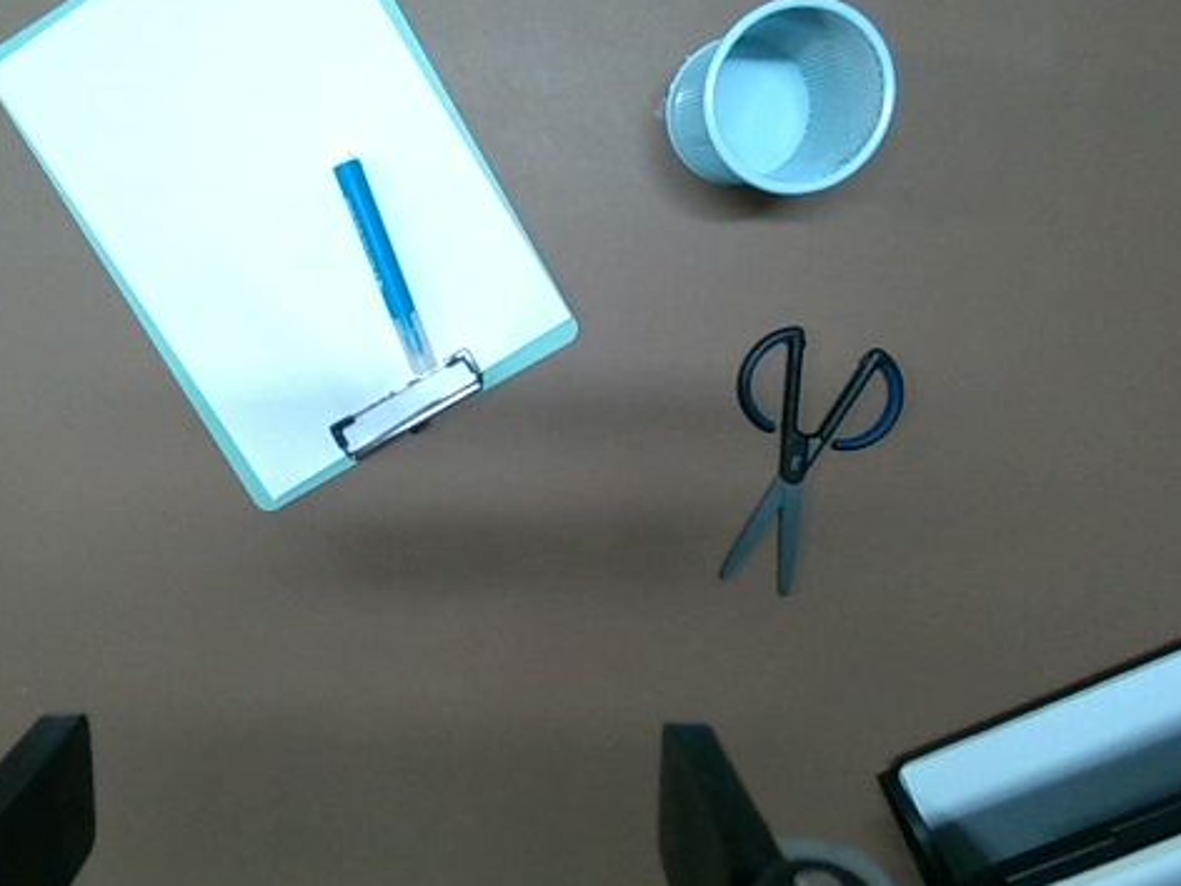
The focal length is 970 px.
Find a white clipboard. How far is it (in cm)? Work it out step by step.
Pixel: (216, 113)
Endpoints: (124, 291), (446, 90)
Size in the image = sqrt((446 - 124)^2 + (291 - 90)^2) = 380 px
Real size: about 22.1 cm
Depth = focal length * real size / size in the image = 970 * 22.1 / 380 = 56.4 cm
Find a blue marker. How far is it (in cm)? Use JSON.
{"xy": [379, 261], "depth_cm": 54.8}
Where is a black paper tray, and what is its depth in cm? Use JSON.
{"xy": [1069, 789], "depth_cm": 58.9}
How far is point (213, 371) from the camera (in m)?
0.576
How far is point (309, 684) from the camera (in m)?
0.612
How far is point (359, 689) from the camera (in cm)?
61.2
